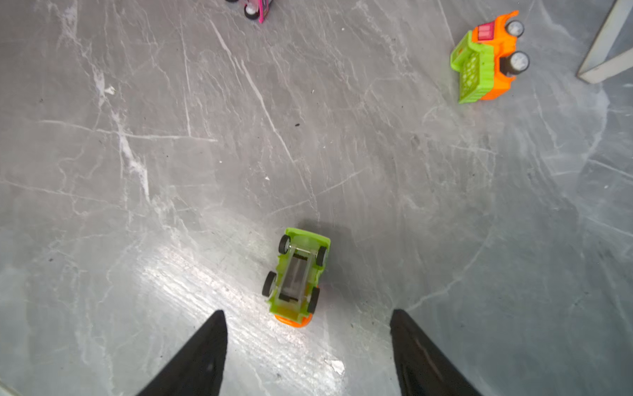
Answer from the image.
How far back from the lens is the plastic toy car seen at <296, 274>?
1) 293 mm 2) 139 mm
2

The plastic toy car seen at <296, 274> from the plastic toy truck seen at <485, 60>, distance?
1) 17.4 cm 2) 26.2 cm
1

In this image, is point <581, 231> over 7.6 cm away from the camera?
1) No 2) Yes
2

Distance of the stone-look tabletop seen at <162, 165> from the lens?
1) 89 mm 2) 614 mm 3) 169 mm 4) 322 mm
3

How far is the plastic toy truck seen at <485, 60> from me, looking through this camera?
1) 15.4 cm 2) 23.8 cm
1

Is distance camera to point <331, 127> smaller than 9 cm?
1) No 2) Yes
1

